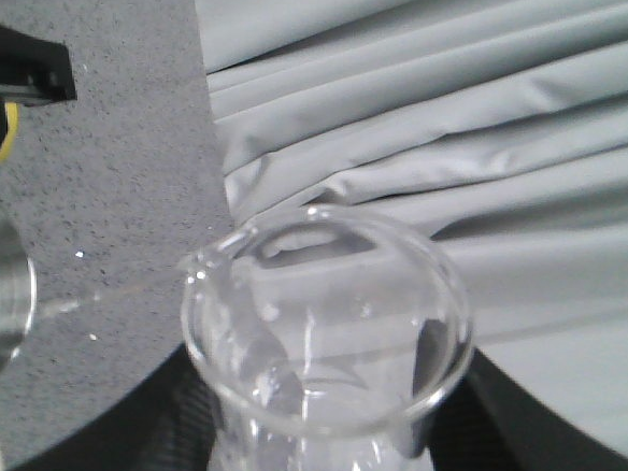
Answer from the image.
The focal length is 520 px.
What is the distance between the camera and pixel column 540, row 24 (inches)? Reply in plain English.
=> The depth of pixel column 540, row 24 is 18.9 in.
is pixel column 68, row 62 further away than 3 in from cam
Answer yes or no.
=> Yes.
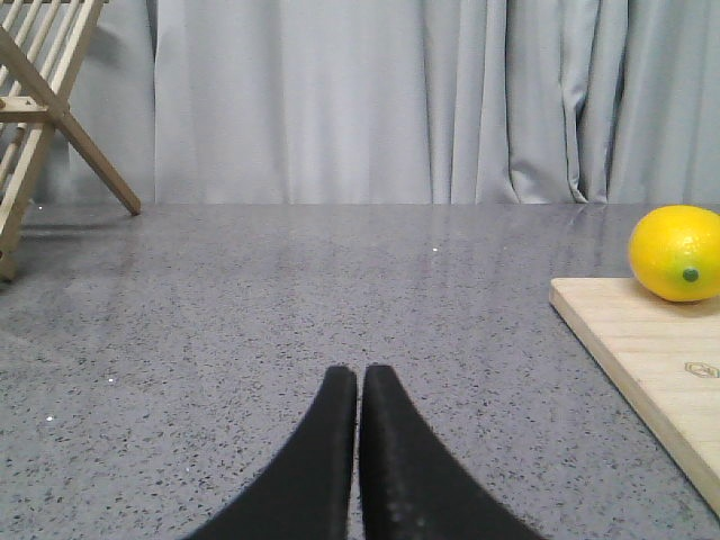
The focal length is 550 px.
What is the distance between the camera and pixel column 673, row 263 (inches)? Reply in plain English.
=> The depth of pixel column 673, row 263 is 13.9 in.
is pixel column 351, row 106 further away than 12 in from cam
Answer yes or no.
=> Yes.
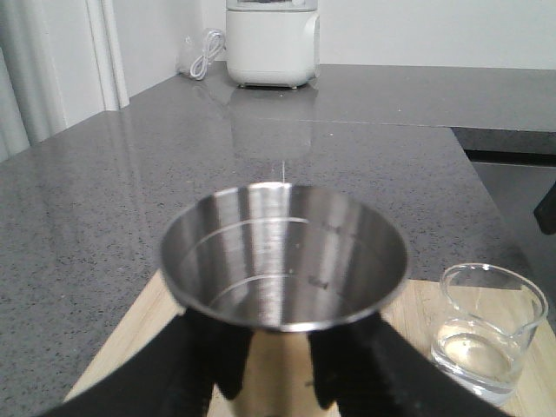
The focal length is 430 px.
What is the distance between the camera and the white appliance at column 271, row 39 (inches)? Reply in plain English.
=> The depth of the white appliance at column 271, row 39 is 36.0 in.
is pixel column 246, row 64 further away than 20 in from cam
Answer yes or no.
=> Yes.
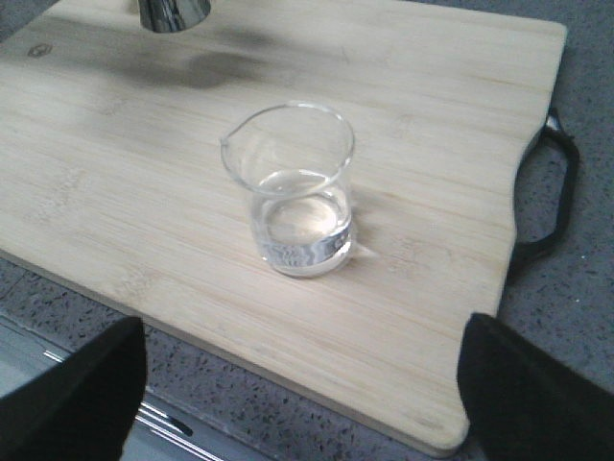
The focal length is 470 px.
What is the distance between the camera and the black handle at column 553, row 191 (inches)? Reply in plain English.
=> The depth of the black handle at column 553, row 191 is 9.6 in.
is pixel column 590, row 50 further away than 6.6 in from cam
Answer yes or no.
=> Yes.
